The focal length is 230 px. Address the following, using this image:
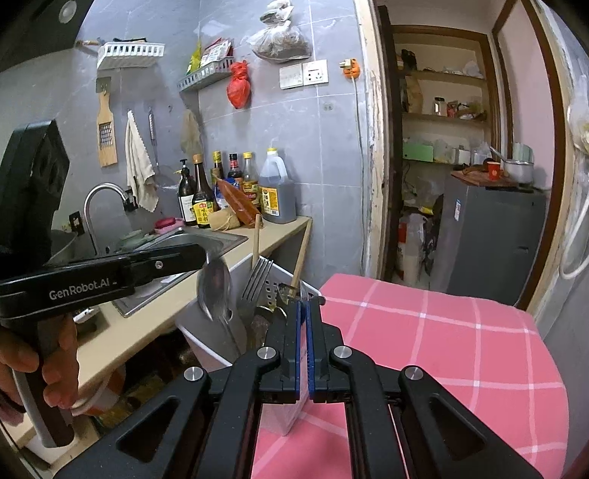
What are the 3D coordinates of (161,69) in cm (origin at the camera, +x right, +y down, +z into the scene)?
(-54.8, -70.4, 65.1)

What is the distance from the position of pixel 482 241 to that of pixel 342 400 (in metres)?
1.131

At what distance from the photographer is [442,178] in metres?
1.545

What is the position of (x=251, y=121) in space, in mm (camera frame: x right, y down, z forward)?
(-161, -442, 789)

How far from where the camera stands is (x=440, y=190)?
1544 mm

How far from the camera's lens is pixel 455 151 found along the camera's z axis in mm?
1371

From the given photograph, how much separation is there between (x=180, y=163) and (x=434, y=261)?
62.02 inches

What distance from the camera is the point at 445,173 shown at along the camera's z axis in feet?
4.993

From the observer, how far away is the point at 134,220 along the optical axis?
2.410 ft

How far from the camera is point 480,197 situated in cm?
75.9

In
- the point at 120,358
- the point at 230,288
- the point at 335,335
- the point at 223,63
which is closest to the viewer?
the point at 335,335

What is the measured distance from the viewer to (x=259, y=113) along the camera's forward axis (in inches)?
29.89

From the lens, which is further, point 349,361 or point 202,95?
point 202,95

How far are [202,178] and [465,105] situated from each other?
6.356 feet

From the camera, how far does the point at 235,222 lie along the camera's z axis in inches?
30.04

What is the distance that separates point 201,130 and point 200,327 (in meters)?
1.013

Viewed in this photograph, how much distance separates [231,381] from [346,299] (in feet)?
1.166

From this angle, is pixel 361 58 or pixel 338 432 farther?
pixel 361 58

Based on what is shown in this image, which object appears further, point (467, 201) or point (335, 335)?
point (467, 201)

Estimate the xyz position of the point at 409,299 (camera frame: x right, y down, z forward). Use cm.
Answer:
(20.1, 10.3, 36.3)

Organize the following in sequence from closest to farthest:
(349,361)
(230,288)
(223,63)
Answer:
(349,361)
(230,288)
(223,63)

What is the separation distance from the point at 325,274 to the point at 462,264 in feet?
2.243

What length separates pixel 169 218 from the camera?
2.781 feet
